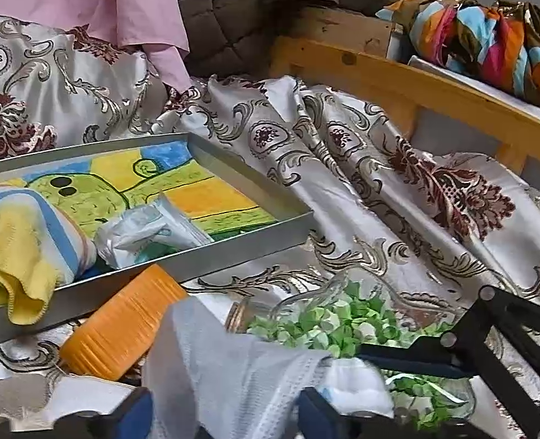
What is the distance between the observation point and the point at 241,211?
17.85 inches

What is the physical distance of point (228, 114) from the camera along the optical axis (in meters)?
0.652

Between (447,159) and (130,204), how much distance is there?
444 millimetres

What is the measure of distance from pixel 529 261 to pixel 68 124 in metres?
0.570

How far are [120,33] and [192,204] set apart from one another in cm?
44.4

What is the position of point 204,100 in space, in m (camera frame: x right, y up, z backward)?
(-0.113, 0.218, -0.733)

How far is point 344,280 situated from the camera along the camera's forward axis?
0.309 metres

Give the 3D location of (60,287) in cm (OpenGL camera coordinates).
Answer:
(-13.9, -4.2, -25.0)

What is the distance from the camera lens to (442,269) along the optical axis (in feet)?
1.288

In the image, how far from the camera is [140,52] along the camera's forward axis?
67.7 centimetres

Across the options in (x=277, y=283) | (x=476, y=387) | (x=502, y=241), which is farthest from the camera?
(x=502, y=241)

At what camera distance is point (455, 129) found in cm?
59.2

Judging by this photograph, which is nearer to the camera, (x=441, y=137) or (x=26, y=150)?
(x=26, y=150)

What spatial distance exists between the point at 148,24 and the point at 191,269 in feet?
1.800

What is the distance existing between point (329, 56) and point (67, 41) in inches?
17.02

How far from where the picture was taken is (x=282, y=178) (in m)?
0.501

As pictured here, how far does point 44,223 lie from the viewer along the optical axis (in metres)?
0.258

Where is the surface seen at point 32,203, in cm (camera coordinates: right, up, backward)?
(-15.5, 1.6, -24.5)

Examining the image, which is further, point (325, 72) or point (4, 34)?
point (325, 72)

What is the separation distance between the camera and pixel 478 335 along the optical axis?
0.522 ft

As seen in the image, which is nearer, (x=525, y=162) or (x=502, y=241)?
(x=502, y=241)

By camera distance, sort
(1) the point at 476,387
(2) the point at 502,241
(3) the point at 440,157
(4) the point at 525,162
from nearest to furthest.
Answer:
(1) the point at 476,387 < (2) the point at 502,241 < (4) the point at 525,162 < (3) the point at 440,157

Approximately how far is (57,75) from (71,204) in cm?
22.0
